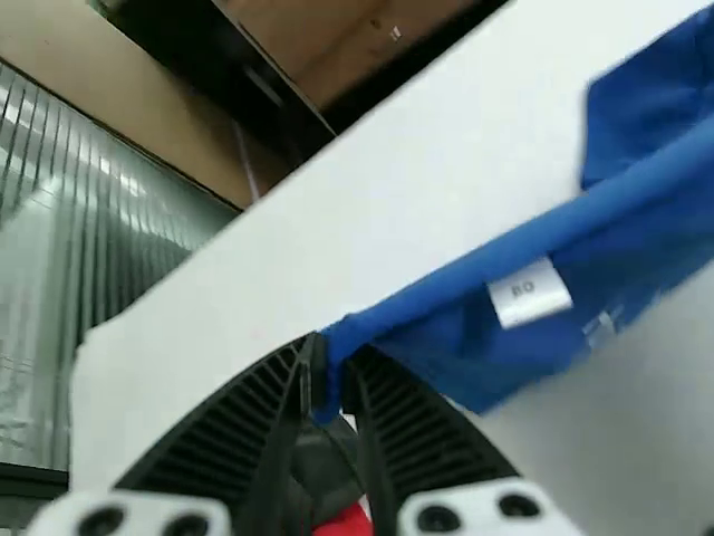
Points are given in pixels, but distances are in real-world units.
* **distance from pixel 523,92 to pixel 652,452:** 0.320m
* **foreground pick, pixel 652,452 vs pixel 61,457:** pixel 652,452
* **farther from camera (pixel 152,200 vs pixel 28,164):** pixel 152,200
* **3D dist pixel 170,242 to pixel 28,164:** 0.402m
